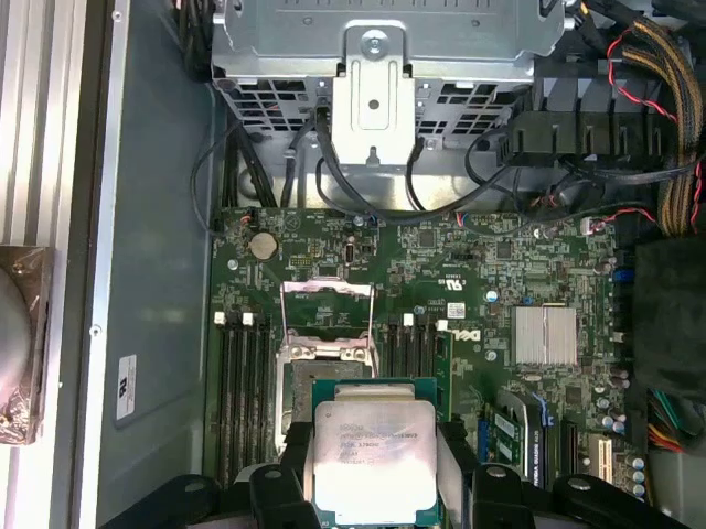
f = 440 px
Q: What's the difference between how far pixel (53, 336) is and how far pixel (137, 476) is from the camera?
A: 12.4 cm.
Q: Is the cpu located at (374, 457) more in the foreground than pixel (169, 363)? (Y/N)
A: Y.
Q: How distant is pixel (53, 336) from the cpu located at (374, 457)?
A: 32.6 cm.
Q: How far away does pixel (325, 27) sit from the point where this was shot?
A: 25.9 cm.
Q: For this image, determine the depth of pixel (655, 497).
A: 30.3 cm.
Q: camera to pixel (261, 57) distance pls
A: 26.0 cm.
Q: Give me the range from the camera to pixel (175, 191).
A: 27.0 cm.
